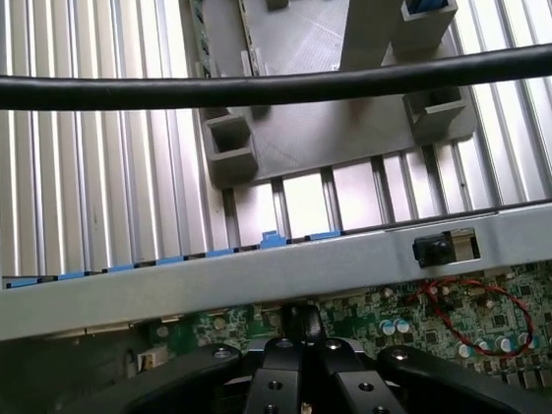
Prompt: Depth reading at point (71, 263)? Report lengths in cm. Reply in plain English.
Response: I'd estimate 30.5 centimeters.

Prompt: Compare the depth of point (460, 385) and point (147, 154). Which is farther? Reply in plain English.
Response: The more distant is point (147, 154).

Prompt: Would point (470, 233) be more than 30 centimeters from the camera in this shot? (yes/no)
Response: no

